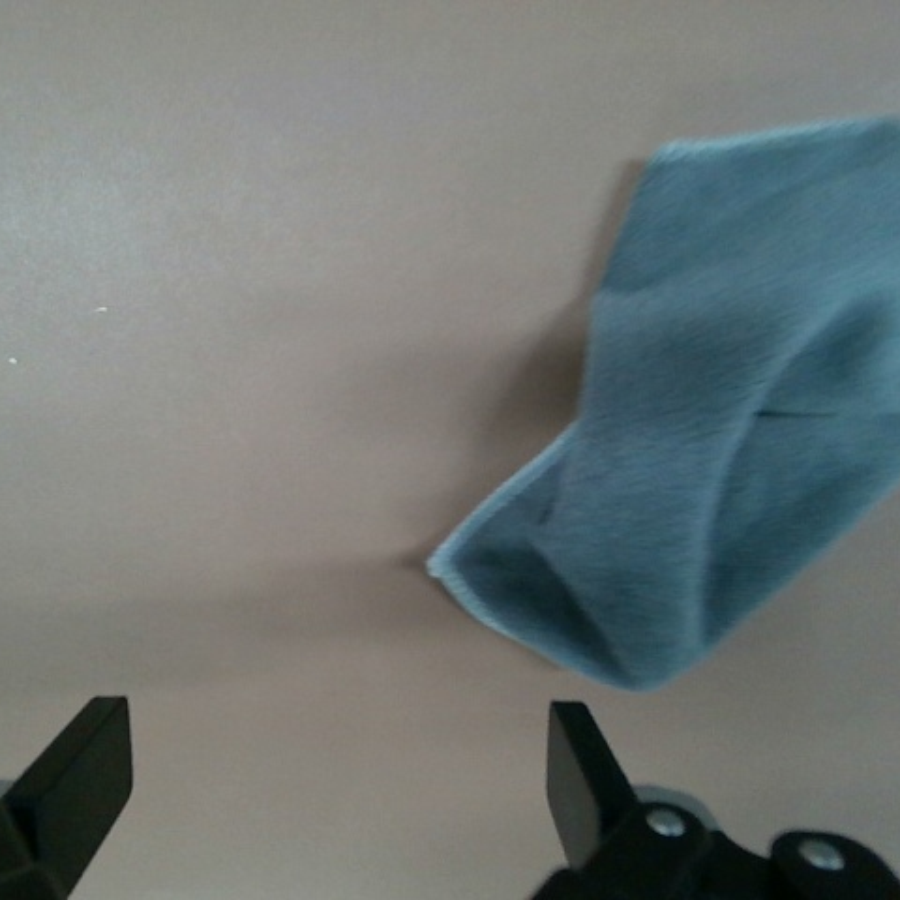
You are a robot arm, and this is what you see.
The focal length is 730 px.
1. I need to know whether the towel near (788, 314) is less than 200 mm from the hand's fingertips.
Yes
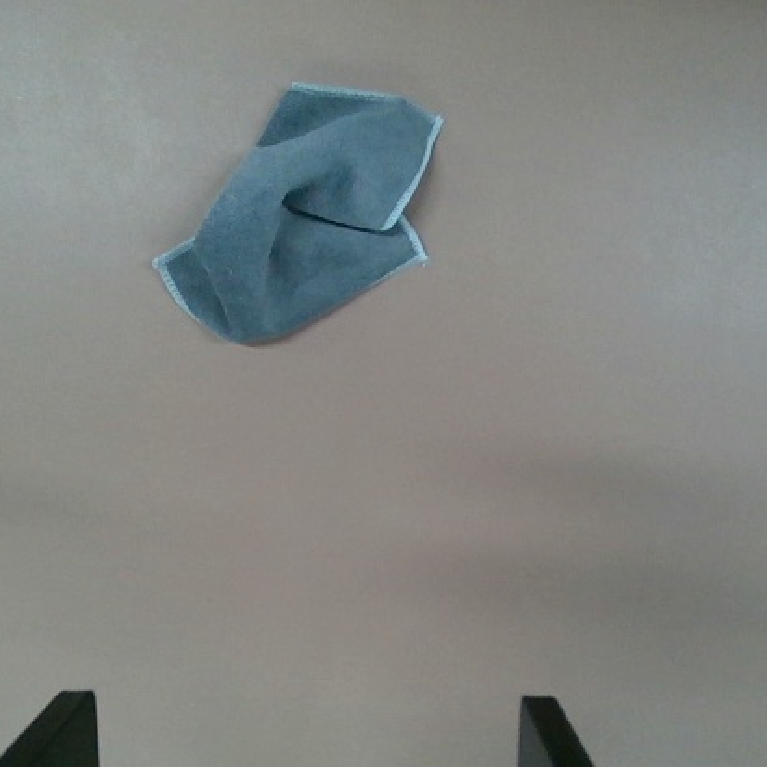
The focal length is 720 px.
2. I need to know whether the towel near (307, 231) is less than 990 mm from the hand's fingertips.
Yes
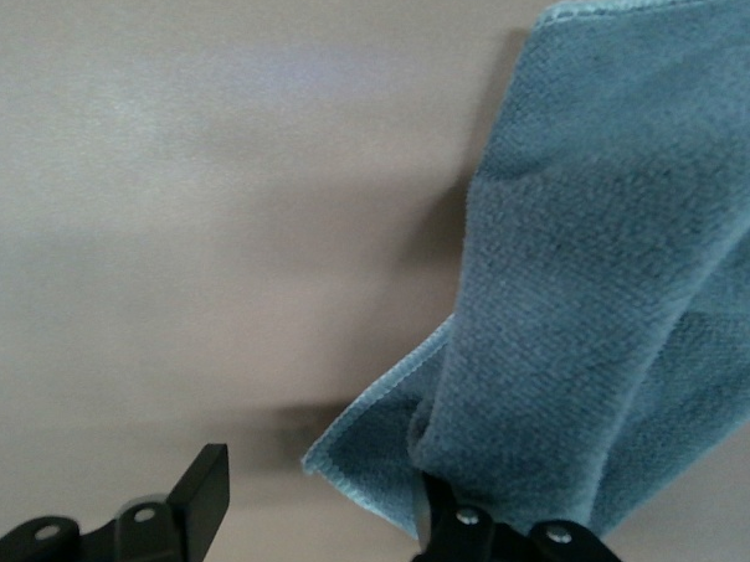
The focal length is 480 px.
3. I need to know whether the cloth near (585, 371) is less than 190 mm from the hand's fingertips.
Yes
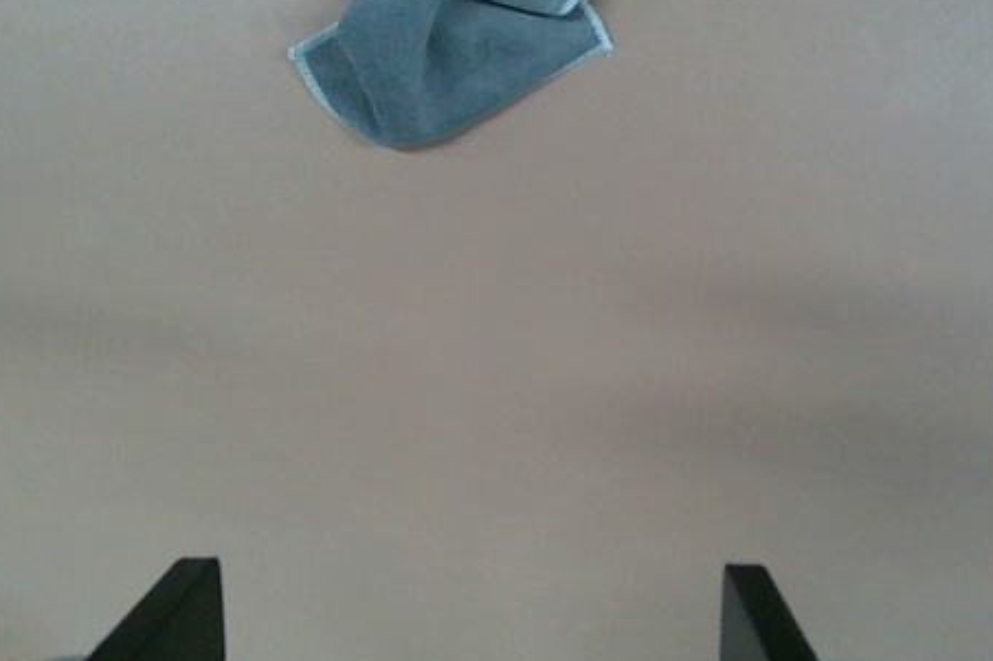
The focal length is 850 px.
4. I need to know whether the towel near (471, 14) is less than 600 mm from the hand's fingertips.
Yes
